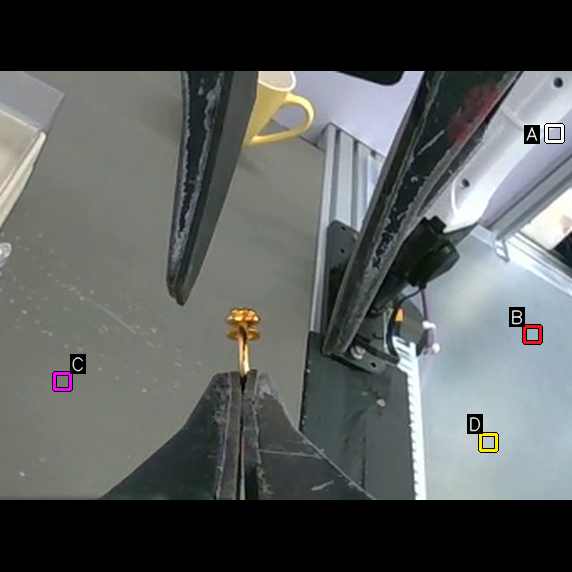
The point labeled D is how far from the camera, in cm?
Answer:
66.9
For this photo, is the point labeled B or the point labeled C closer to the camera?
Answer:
point labeled C
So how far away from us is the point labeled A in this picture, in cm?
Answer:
90.8
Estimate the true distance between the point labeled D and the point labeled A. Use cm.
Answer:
46.0
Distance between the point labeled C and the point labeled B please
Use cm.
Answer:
63.9
